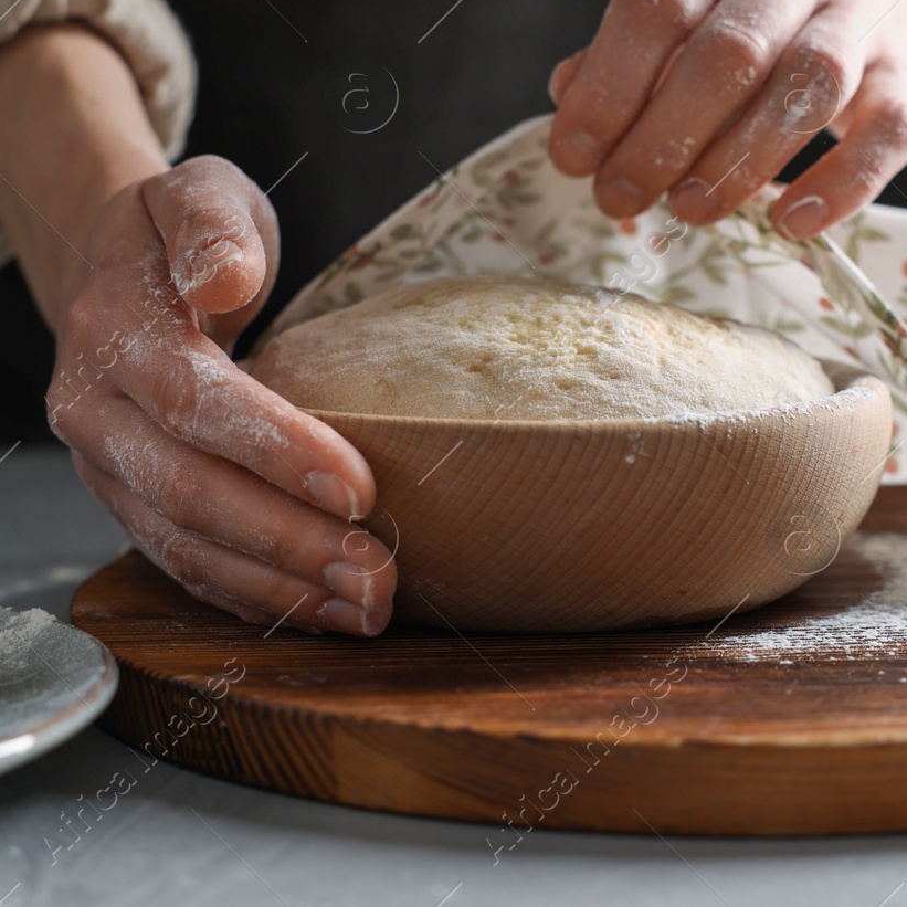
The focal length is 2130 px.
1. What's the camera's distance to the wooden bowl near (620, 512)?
56.8 cm
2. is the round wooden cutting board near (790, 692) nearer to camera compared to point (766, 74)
yes
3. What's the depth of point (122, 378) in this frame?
61.2 cm
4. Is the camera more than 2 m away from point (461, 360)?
no
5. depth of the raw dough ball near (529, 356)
61.1 cm
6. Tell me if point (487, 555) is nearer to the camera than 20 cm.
no
